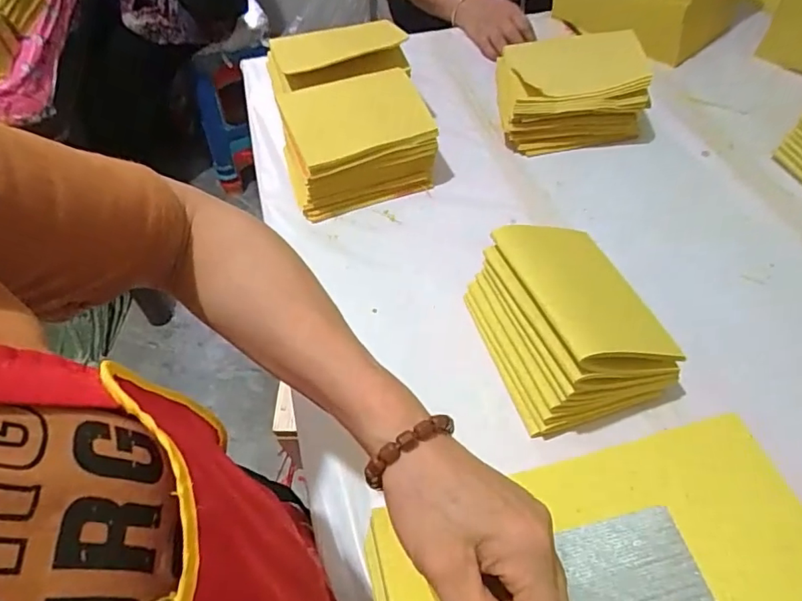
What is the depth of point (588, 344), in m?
0.408
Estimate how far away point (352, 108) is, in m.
0.602
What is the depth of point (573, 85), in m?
0.636
